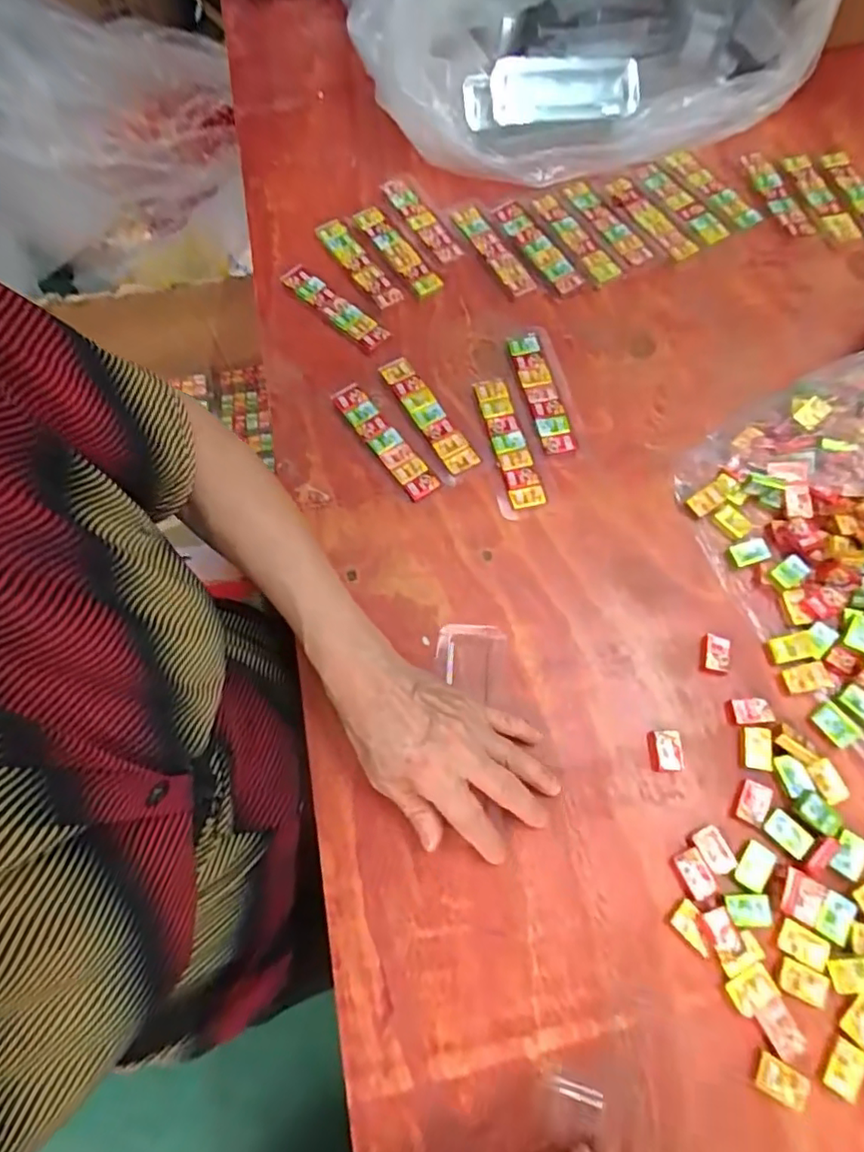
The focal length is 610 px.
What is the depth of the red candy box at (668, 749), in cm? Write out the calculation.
Opposite edges: (665, 730), (665, 772)
Real size ≈ 2.7 cm
Size in the image = 772 - 730 = 42 px
Depth = focal length · real size / size in the image = 610 · 2.7 / 42 = 39.2 cm
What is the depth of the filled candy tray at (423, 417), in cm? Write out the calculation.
Opposite edges: (390, 361), (467, 470)
Real size ≈ 10.8 cm
Size in the image = √((467 - 390)² + (470 - 361)²) = 133 px
Depth = focal length · real size / size in the image = 610 · 10.8 / 133 = 49.5 cm
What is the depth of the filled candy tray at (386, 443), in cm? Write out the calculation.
Opposite edges: (341, 389), (430, 494)
Real size ≈ 11.0 cm
Size in the image = √((430 - 341)² + (494 - 389)²) = 138 px
Depth = focal length · real size / size in the image = 610 · 11.0 / 138 = 48.6 cm
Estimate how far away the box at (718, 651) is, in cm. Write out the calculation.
Opposite edges: (718, 635), (716, 674)
Real size ≈ 2.6 cm
Size in the image = √((718 - 716)² + (674 - 635)²) = 39 px
Depth = focal length · real size / size in the image = 610 · 2.6 / 39 = 40.7 cm
